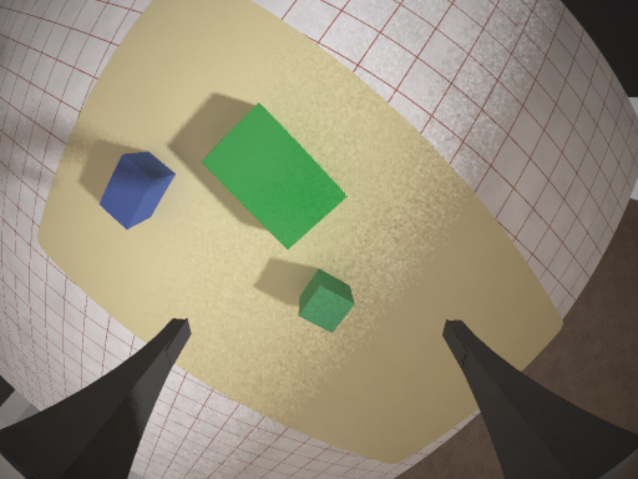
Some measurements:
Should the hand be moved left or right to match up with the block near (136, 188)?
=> Should be left.
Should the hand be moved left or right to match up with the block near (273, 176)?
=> Should be left.
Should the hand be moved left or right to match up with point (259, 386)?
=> Should be left.
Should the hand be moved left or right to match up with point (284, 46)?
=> Should be left.
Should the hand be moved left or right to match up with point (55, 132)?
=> Should be left.
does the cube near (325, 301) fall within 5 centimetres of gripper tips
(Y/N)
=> N
